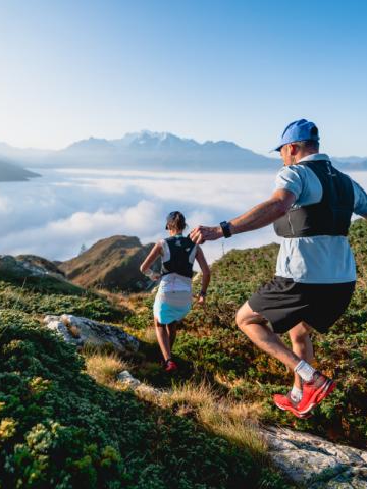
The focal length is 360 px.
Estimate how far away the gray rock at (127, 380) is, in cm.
538.7
